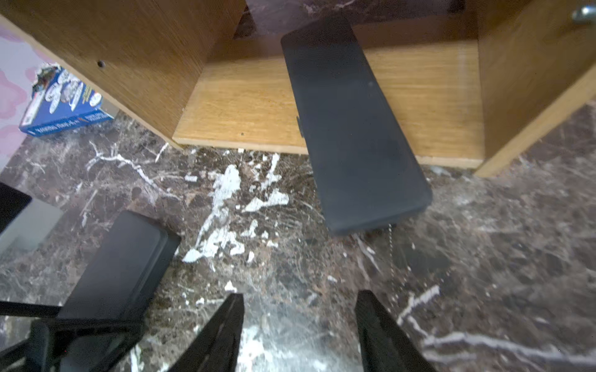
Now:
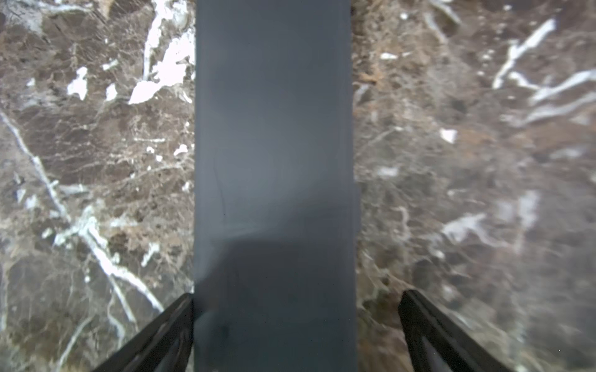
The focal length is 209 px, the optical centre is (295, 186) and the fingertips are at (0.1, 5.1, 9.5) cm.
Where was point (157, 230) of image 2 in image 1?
[170, 354]
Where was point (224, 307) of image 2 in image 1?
out of view
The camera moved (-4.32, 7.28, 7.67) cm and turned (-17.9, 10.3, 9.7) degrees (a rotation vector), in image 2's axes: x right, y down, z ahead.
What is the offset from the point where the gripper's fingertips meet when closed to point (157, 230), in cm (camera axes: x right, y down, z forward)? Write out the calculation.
Same point in image 1: (170, 354)
Lens distortion: small, but non-square pixels can throw off triangulation
Depth by eye ~ 12.0 cm
Right of the camera ~ -7.9 cm
Down from the camera ~ 2.3 cm
From the fingertips = (right, down, depth) - fingertips = (-7.9, 2.3, 12.0) - (0.1, 5.1, 9.5) = (-8.0, -2.8, 2.5) cm
If I closed now, would that point be between the fingertips? no
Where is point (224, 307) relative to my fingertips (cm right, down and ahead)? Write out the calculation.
Same point in image 1: out of view, so can't triangulate
Depth by eye ~ 10.0 cm
Right of the camera ~ -3.4 cm
Down from the camera ~ 5.4 cm
From the fingertips = (right, down, depth) - fingertips = (-3.4, 5.4, 10.0) - (0.1, 5.1, 9.5) = (-3.5, 0.3, 0.5) cm
If I closed now, would that point be between the fingertips? maybe
